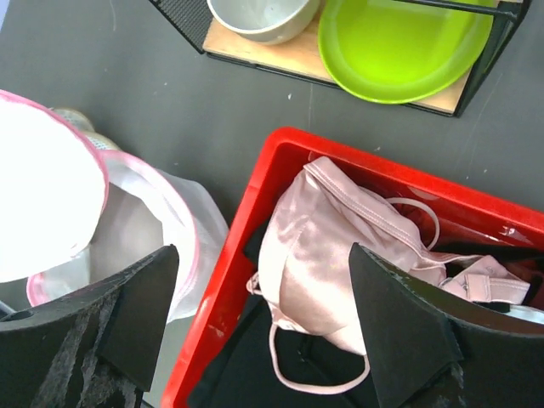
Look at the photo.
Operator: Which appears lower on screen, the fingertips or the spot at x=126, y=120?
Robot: The fingertips.
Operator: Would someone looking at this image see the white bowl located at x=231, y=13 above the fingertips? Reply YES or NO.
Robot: YES.
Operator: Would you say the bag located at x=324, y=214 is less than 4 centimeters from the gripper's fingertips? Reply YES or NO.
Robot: NO.
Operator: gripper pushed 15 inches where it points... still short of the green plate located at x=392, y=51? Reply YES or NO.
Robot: NO.
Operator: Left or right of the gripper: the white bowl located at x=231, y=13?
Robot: Left.
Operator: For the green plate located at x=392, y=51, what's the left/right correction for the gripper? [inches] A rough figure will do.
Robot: Right: 5 inches.
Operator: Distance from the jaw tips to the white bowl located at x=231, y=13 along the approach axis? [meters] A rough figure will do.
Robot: Approx. 0.28 meters.
